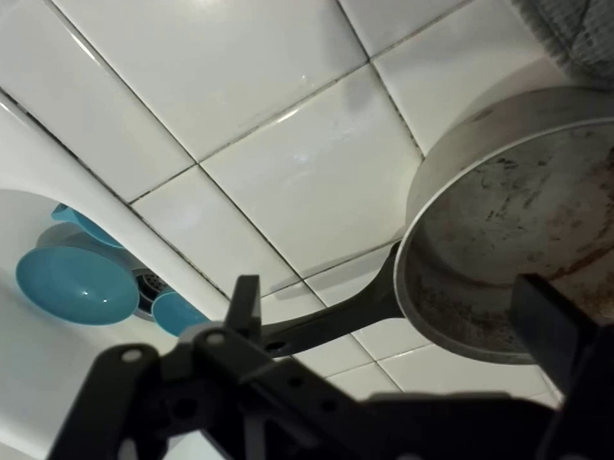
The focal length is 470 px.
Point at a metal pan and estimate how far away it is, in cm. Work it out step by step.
Pixel: (558, 192)
Edges: (484, 109), (484, 360)
Size in the image = 360 - 109 = 251 px
True size ≈ 14.1 cm
Depth = focal length · true size / size in the image = 470 · 14.1 / 251 = 26.4 cm
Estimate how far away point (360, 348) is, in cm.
37.4
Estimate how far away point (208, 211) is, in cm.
29.1
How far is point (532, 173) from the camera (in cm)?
26.0
